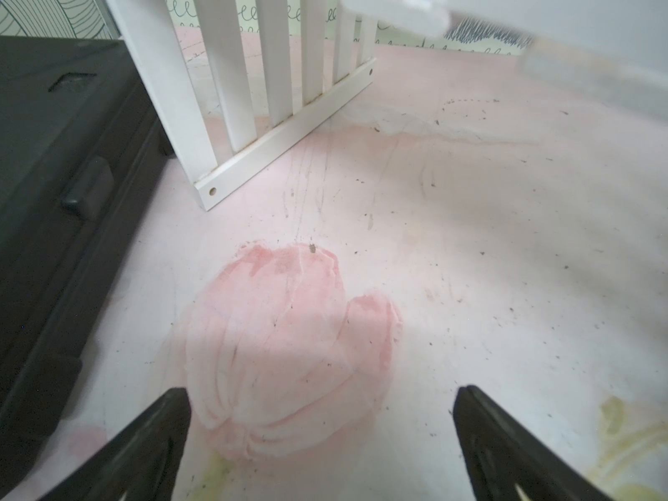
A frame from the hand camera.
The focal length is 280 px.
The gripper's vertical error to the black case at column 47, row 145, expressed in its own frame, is 6.8 centimetres up.
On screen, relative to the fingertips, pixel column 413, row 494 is lower.
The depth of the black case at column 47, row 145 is 12.8 centimetres.
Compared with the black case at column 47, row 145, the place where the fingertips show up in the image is lower.
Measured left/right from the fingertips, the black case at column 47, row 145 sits 12.5 centimetres to the left.
